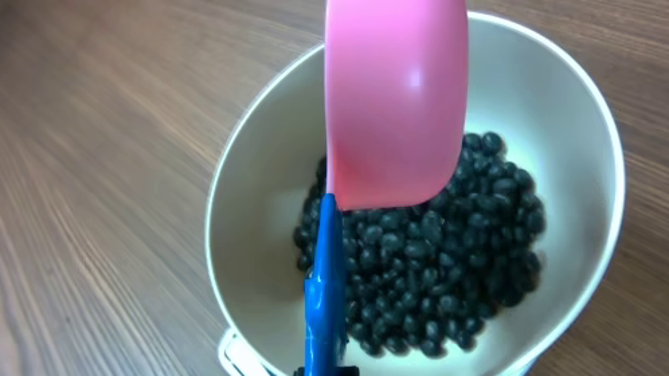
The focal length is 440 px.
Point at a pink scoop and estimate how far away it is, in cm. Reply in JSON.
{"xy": [394, 39], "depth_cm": 10.5}
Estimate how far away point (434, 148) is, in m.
0.113
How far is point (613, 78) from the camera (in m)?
0.248
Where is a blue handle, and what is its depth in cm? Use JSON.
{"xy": [325, 282], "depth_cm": 8.9}
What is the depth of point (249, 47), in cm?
39.1
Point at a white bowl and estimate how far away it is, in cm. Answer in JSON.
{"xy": [535, 98], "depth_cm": 18.1}
